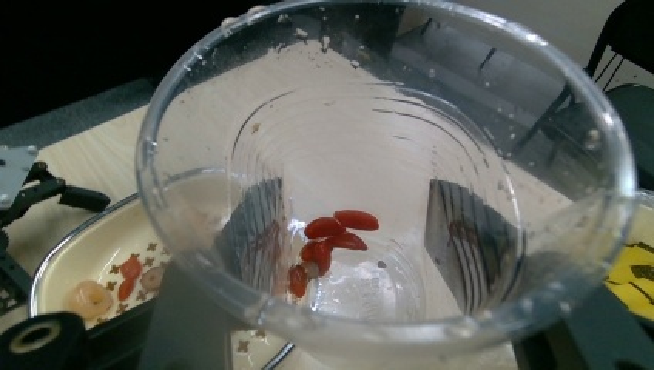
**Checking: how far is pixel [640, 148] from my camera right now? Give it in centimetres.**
82.6 centimetres.

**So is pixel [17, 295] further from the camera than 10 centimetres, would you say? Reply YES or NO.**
YES.

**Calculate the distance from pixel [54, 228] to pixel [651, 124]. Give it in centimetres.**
128.3 centimetres.

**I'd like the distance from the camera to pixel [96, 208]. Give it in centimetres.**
35.9 centimetres.

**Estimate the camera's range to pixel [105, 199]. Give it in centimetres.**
36.0 centimetres.

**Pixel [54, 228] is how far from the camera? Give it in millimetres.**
340 millimetres.

